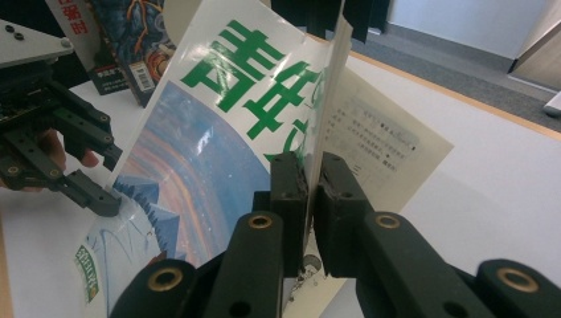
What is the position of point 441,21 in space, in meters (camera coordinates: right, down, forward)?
(0.891, -0.758, 1.568)

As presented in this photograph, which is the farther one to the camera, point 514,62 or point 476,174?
point 514,62

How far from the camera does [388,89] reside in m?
0.40

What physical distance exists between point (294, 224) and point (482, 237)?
24.0 centimetres

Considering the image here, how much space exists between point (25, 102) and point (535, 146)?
47.4 centimetres

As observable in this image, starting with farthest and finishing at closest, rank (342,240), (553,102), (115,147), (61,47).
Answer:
(553,102)
(115,147)
(61,47)
(342,240)

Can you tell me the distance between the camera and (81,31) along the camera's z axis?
1.321 ft

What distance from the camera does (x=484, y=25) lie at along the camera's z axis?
4.670 ft

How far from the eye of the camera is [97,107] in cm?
44.0

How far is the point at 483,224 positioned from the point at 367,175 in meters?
0.16

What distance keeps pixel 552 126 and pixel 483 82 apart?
14.36 inches

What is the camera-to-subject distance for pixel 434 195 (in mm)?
276

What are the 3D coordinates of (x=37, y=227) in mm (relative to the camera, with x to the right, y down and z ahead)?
(-250, 70, 295)

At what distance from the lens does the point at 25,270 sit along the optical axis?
263 millimetres

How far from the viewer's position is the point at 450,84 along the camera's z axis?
4.756 feet

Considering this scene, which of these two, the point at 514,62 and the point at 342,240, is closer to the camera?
the point at 342,240

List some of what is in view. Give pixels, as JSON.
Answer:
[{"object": "cover", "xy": [218, 119]}]

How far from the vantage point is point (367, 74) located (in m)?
0.43
